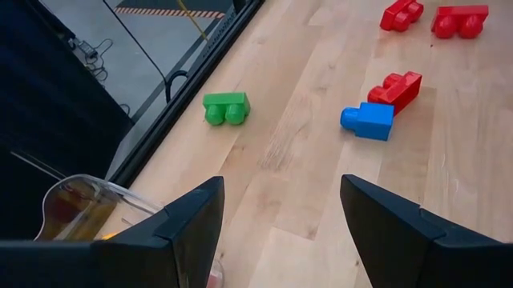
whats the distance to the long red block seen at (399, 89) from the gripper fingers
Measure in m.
0.285 m
